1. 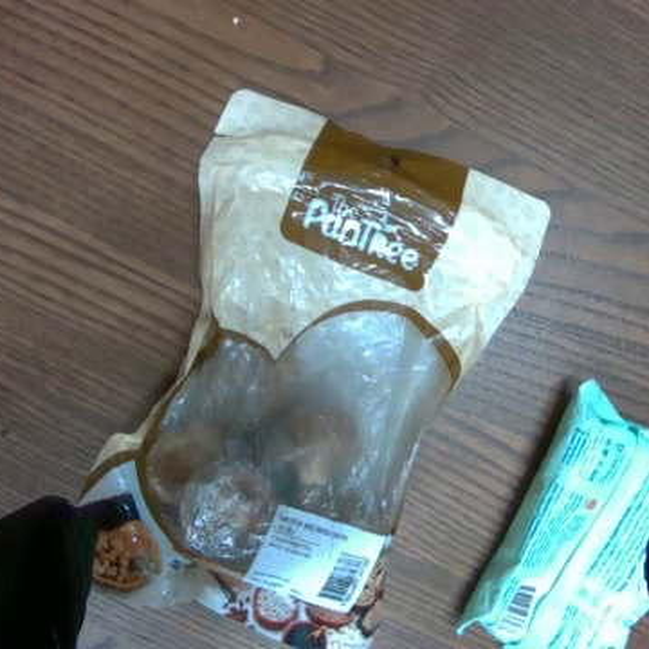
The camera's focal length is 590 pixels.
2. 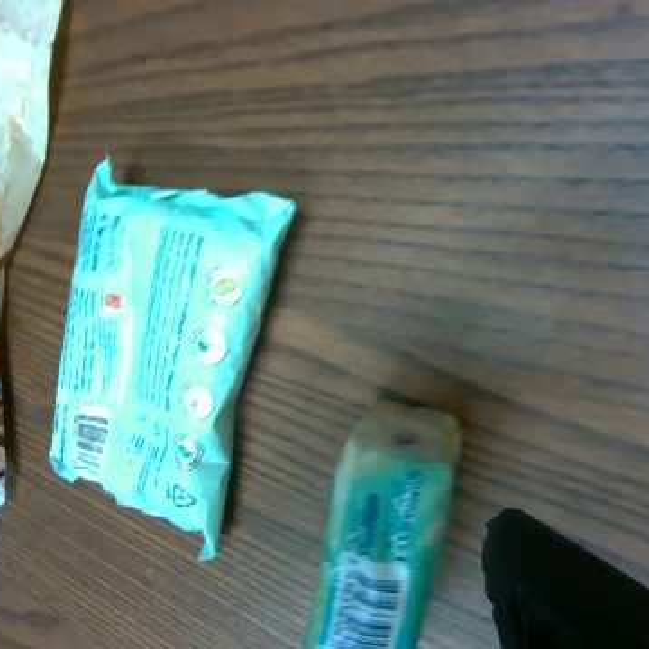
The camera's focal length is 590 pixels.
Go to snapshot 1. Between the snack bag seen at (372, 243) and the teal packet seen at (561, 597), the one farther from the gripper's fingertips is the teal packet.
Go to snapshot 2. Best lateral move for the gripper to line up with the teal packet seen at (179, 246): left.
